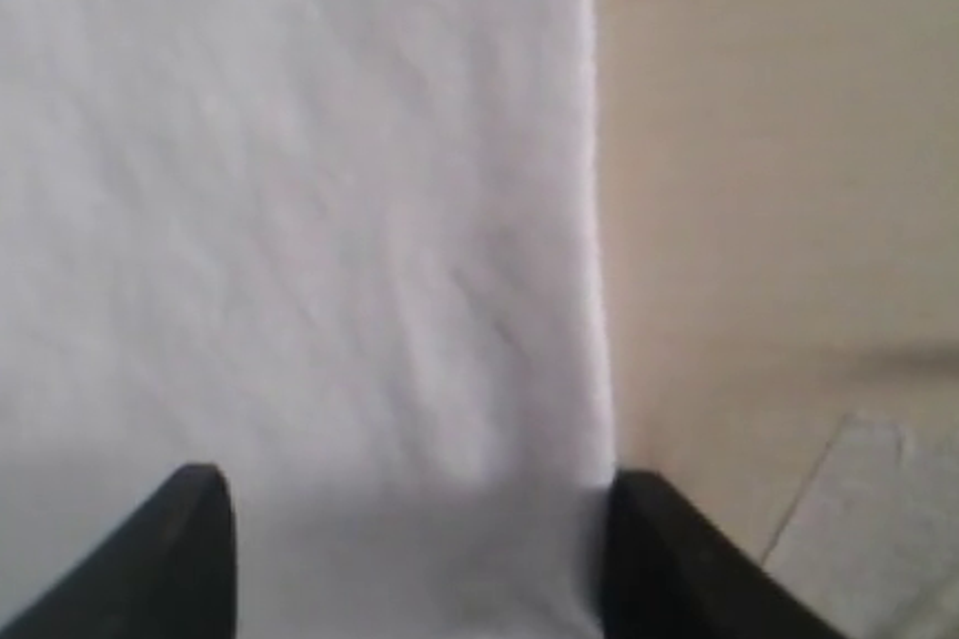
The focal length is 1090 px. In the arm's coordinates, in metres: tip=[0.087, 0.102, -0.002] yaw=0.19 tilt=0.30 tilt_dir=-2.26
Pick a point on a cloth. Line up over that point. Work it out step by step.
Cloth: at (163, 105)
Where the gripper would land: (437, 526)
Error right in the image ≈ -0.029 m
Error up in the image ≈ 0.047 m
Image right, in the arm's axes = (cos(yaw), sin(yaw)) = (cos(0.19), sin(0.19)) = (0.982, 0.189)
Image up, in the arm's axes = (-sin(yaw), cos(yaw)) = (-0.189, 0.982)
Move = error right · image right + error up · image up = -0.029 · (0.982, 0.189) + 0.047 · (-0.189, 0.982) = (-0.037, 0.041) m
New position = tip + move = (0.087, 0.102) + (-0.037, 0.041) = (0.050, 0.143) m
Length of the move = √((-0.037)² + 0.041²) = 0.055 m
Lined up before the move (within 0.02 m)? 0.055 ≥ 0.02, so no
